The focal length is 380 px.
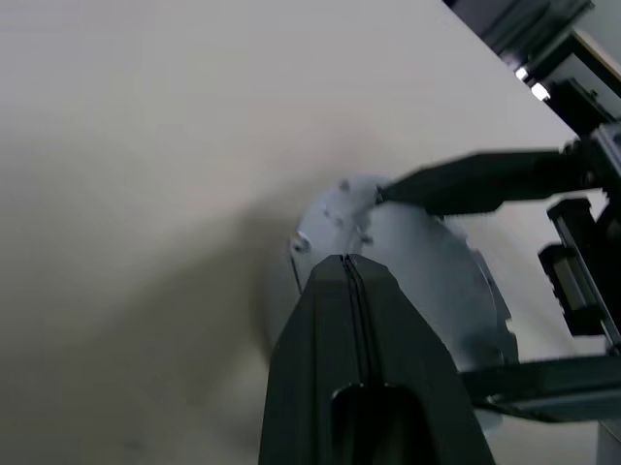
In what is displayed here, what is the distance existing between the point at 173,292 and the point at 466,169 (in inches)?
4.30

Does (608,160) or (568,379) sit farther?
(608,160)

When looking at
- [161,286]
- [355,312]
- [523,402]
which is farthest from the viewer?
[161,286]

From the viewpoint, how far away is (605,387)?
0.304 ft

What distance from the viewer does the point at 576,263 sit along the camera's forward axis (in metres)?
0.135

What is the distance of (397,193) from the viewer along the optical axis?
14.4 centimetres

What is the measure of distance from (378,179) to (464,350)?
0.068 m

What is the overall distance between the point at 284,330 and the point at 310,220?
61mm

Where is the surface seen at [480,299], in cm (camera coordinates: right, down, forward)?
(6.2, 2.4, 14.0)

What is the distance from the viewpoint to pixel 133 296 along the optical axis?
0.114 m

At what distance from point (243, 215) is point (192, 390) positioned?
68mm

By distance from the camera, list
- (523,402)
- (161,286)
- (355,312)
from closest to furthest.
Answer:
(355,312) < (523,402) < (161,286)

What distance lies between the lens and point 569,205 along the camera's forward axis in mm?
148

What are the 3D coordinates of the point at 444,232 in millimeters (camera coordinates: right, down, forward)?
(53, 0, 150)

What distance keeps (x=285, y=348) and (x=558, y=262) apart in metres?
0.125

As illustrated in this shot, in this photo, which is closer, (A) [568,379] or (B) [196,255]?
(A) [568,379]

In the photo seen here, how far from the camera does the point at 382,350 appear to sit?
0.199ft

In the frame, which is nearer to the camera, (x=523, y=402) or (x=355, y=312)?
(x=355, y=312)

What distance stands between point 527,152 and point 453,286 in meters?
0.057

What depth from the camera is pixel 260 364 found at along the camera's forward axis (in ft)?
0.408

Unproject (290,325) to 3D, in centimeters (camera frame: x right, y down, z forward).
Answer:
(-0.4, 1.7, 6.9)

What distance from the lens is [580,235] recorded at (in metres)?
0.139

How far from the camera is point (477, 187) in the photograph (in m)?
0.140
